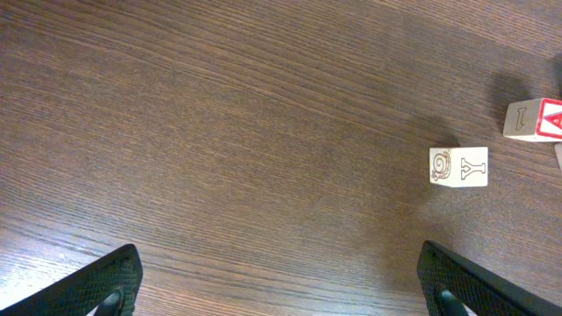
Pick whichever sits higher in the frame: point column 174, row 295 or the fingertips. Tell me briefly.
In the frame, the fingertips appear higher than point column 174, row 295.
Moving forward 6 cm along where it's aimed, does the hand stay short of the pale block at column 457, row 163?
yep
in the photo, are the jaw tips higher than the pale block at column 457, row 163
Nope.
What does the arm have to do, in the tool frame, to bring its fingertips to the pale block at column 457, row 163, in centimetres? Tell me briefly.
It's 13.5 cm right, 2.6 cm down and 12.2 cm forward.
